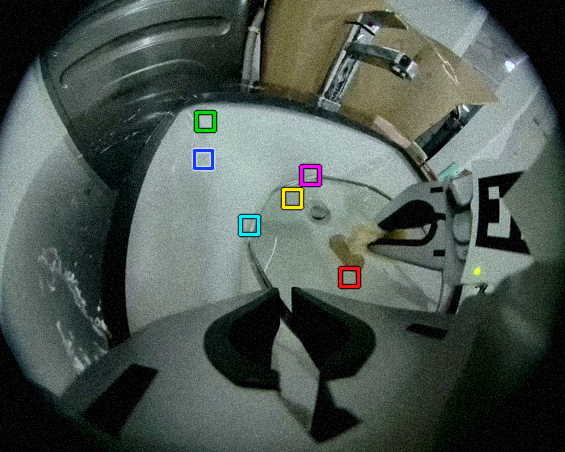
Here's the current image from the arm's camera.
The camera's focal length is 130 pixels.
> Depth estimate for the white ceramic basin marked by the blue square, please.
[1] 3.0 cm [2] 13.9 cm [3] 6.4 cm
2
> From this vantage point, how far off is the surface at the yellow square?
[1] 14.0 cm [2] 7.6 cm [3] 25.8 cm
3
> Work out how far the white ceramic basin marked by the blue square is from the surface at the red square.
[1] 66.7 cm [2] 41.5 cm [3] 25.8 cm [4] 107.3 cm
3
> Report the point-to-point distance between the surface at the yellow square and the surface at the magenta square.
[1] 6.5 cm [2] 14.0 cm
1
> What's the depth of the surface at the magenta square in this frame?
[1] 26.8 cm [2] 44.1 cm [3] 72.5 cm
1
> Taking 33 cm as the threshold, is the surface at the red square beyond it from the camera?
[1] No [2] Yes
1
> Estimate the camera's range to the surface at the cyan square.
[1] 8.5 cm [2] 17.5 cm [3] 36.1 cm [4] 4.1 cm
2
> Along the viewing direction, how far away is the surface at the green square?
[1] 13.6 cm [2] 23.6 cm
1
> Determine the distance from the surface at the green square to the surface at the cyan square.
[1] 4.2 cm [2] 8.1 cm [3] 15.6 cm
3
